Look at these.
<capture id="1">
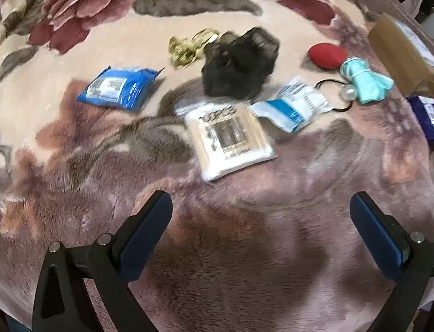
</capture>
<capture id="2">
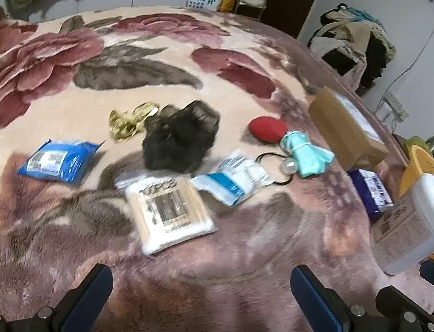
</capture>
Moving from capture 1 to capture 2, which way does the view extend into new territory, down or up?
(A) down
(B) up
B
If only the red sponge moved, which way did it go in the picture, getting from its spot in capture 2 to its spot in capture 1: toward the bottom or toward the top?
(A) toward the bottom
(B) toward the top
B
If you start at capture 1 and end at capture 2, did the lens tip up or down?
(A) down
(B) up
B
